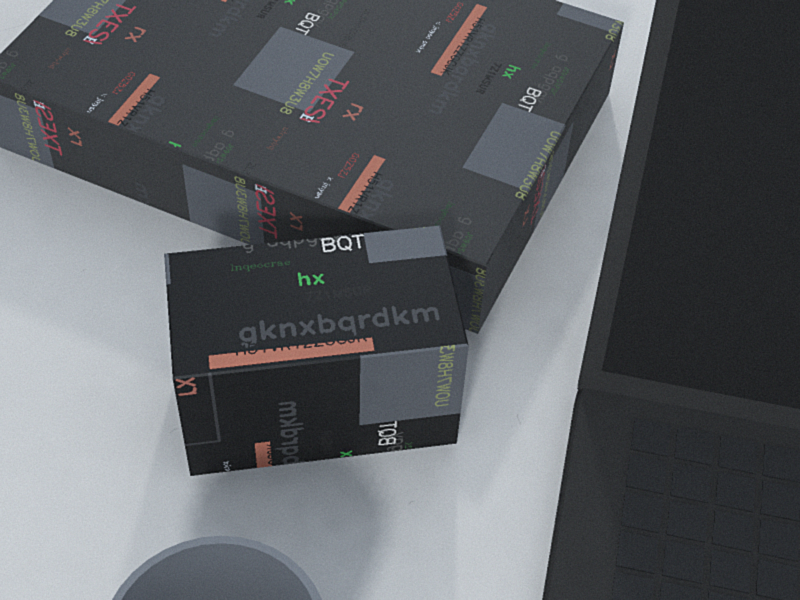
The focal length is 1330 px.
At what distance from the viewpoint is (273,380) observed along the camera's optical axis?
530mm

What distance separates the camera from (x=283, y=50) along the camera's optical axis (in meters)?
0.671

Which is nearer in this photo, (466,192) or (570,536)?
(570,536)

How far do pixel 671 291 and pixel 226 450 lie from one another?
20.3 cm

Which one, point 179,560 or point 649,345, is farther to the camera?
point 649,345

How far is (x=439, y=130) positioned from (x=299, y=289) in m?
0.134

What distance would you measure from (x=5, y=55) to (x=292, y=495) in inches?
10.62

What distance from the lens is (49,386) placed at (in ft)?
1.982

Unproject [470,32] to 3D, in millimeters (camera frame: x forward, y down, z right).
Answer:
(684, -137, 36)

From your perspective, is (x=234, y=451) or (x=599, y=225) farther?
(x=599, y=225)

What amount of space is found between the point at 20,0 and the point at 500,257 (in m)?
0.343

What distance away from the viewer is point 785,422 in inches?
23.15

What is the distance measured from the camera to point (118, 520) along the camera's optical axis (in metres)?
0.563

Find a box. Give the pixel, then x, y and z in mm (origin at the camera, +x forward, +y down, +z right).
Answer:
(315, 349), at (529, 20, -34)

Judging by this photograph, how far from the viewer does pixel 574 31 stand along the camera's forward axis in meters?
0.687

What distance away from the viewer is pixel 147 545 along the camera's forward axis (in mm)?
557

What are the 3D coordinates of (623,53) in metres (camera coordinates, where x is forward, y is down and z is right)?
(0.755, -0.140, 0.127)

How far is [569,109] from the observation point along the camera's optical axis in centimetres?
65.1
